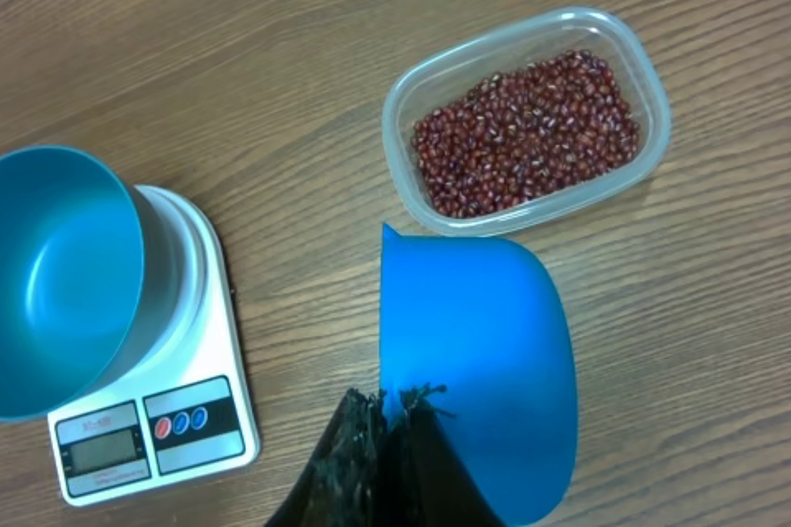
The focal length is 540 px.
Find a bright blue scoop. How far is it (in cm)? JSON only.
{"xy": [475, 326], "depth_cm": 10.7}
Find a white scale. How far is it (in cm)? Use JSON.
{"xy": [160, 430], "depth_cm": 37.3}
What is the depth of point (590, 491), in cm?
32.8
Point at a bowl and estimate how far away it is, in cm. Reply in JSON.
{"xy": [577, 27], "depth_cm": 32.2}
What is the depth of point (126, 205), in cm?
38.3
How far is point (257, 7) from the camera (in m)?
0.454
